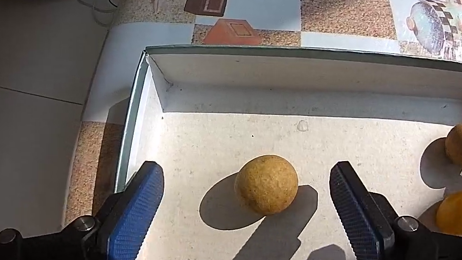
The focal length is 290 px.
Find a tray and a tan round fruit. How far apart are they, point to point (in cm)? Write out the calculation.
Tray: at (205, 110), depth ≈ 15.0 cm
Tan round fruit: at (268, 180), depth ≈ 11.3 cm
Difference across the image ≈ 3.9 cm
Depth difference = 15.0 - 11.3 = 3.7 cm
Total distance = √(difference across the image² + depth difference²) = √(3.9² + 3.7²) = 5.4 cm
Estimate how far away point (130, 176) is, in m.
0.116
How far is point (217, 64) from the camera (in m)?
0.134
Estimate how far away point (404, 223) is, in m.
0.071
